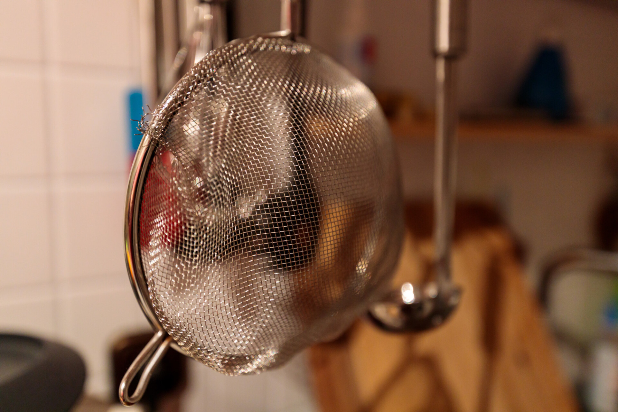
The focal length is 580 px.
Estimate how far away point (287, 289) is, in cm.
26.7
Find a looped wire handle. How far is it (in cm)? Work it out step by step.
Location: (139, 362)
Edges: (122, 403), (165, 332)
Apparent size = √((165 - 122)² + (403 - 332)²) = 83 px
Physical size ≈ 3.4 cm
Depth = focal length · physical size / apparent size = 580 · 3.4 / 83 = 23.8 cm
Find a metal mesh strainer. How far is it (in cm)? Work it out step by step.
Location: (261, 206)
Edges: (219, 369), (303, 41)
Apparent size = √((303 - 219)² + (369 - 41)²) = 339 px
Physical size ≈ 15.7 cm
Depth = focal length · physical size / apparent size = 580 · 15.7 / 339 = 26.9 cm
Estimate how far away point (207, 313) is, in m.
0.262
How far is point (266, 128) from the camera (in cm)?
26.8
